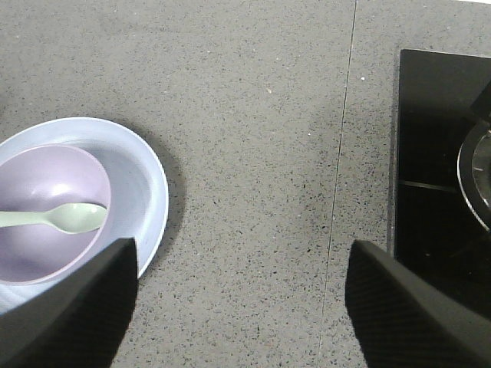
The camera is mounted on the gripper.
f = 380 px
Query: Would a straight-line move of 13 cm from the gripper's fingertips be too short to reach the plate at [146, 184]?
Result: Yes.
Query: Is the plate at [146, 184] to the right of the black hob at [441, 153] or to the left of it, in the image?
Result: Left.
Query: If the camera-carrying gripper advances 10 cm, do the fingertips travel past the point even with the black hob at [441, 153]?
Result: No.
